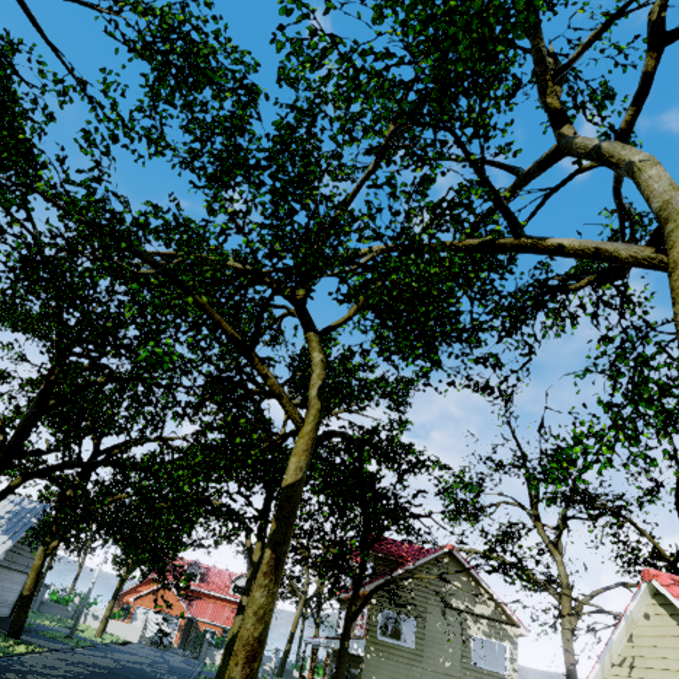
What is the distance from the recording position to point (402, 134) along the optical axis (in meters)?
21.1

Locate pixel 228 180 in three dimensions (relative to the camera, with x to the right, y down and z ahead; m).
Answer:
(-3.69, -5.12, 14.96)

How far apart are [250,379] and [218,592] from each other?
50972 millimetres

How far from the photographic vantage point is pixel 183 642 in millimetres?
49971

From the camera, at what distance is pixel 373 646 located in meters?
23.3

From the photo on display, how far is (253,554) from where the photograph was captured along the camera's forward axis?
25.5 meters

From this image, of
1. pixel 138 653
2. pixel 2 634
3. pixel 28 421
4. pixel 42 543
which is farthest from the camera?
pixel 138 653

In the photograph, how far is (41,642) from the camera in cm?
2254

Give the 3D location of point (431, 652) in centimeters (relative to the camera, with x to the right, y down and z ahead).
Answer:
(458, 1613, 2381)

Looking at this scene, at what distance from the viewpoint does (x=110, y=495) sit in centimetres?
1830

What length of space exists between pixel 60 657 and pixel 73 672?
365 cm

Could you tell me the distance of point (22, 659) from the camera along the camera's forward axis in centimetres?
1694

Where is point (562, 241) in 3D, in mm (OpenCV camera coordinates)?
(5982, -2650, 13599)

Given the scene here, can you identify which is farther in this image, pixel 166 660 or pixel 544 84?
pixel 166 660

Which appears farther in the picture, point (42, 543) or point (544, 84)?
point (42, 543)

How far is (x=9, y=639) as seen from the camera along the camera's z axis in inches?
765

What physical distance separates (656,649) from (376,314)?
11950 millimetres

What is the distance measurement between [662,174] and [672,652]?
39.2 ft

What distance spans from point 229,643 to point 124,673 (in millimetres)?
5110

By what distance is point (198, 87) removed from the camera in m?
13.2

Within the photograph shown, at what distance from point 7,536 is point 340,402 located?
774 inches

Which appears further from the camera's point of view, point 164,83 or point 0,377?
point 0,377

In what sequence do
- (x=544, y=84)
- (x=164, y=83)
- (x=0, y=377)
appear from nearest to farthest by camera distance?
(x=164, y=83) → (x=544, y=84) → (x=0, y=377)
